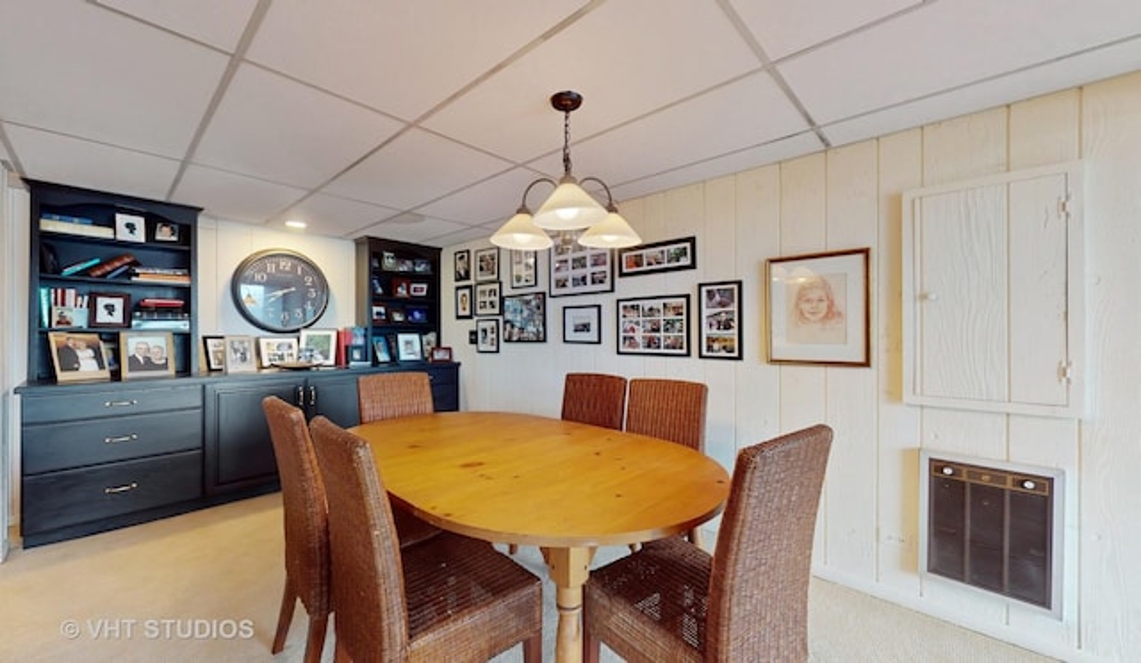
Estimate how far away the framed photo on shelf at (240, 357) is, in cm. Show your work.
Edge pixels: (240, 335), (240, 373)
Actual span ≈ 30.3 cm
Apparent span = 373 − 335 = 38 px
Focal length ≈ 450 px
Depth = focal length × actual span / apparent span = 450 × 30.3 / 38 = 358.8 cm
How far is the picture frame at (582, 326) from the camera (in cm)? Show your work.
Edge pixels: (582, 305), (582, 344)
Actual span ≈ 29.3 cm
Apparent span = 344 − 305 = 39 px
Depth = focal length × actual span / apparent span = 450 × 29.3 / 39 = 338.1 cm
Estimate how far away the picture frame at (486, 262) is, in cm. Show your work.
Edge pixels: (486, 247), (486, 281)
Actual span ≈ 31.2 cm
Apparent span = 281 − 247 = 34 px
Depth = focal length × actual span / apparent span = 450 × 31.2 / 34 = 412.9 cm
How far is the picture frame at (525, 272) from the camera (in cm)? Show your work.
Edge pixels: (522, 250), (522, 288)
Actual span ≈ 32.2 cm
Apparent span = 288 − 250 = 38 px
Depth = focal length × actual span / apparent span = 450 × 32.2 / 38 = 381.3 cm
